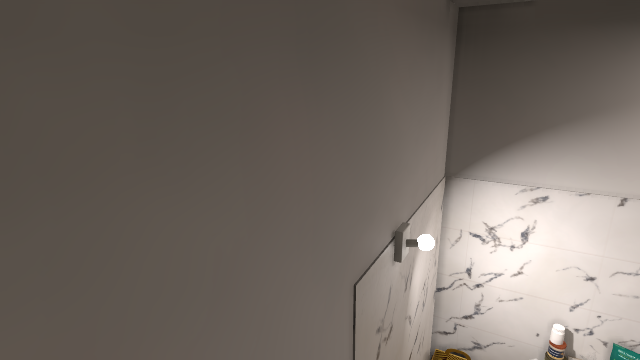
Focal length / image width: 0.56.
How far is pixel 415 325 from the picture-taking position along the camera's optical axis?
1.821 metres

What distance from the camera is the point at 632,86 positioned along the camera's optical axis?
1.537 metres

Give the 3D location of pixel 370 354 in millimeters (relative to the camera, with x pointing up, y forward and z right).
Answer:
(-580, 1217, 168)

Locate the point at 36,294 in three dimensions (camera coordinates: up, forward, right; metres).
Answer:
(-0.103, 0.328, -0.254)

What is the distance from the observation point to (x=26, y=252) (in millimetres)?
317

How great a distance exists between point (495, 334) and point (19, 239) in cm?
235.1

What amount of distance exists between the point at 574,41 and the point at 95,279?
76.37 inches

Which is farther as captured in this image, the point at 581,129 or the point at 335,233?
the point at 581,129

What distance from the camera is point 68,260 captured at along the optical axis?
34.8 cm

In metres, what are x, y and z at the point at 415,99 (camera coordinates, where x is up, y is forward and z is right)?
(0.290, 1.320, 0.344)

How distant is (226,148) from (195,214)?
0.101 metres

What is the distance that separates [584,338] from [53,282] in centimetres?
233.5

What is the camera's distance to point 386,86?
1042mm

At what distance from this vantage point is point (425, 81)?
1409 millimetres

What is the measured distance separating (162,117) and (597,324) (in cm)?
225.5

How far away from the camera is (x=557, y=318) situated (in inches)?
75.50

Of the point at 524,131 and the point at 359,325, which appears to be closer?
the point at 359,325

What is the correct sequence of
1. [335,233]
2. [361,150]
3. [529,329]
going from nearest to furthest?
1. [335,233]
2. [361,150]
3. [529,329]

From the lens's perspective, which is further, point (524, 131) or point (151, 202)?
point (524, 131)

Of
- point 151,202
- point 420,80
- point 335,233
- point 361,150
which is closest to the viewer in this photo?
point 151,202

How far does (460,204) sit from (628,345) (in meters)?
1.021

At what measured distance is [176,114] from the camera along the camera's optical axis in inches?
17.07

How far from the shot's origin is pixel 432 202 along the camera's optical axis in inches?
70.53
